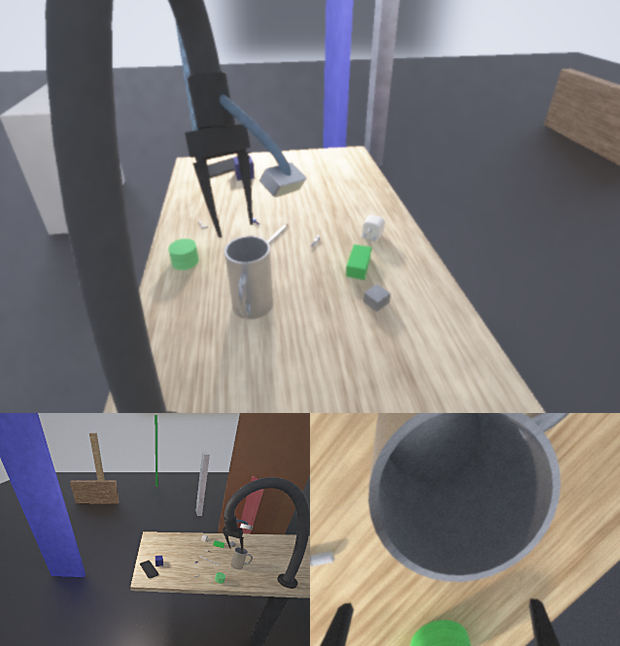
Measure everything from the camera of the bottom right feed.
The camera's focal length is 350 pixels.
camera-to-mug at (464, 477) distance ... 22.5 cm
est. distance the cylinder at (441, 643) to the spot at (611, 573) ... 99.4 cm
the cylinder at (441, 643) camera range ... 27.0 cm
the spot at (425, 525) depth value ... 17.1 cm
